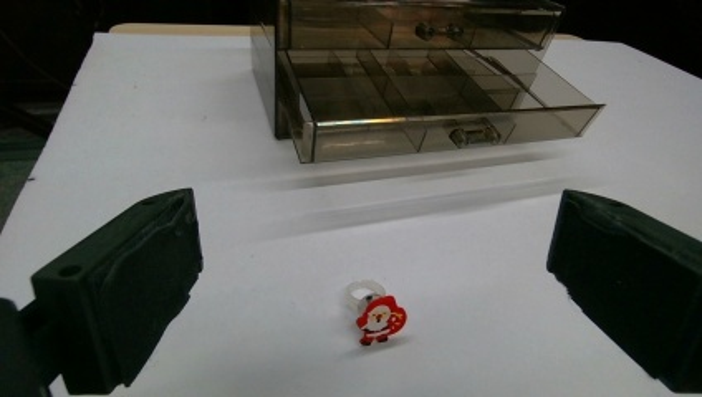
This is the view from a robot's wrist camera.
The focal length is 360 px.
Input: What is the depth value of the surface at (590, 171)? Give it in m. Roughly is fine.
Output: 0.31 m
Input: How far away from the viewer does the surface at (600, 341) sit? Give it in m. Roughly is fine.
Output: 0.19 m
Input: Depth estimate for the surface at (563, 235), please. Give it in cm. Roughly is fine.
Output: 9 cm
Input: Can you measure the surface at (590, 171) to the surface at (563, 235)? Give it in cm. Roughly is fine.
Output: 28 cm
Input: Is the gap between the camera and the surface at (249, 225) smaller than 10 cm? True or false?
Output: false
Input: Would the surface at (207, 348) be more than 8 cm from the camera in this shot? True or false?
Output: true
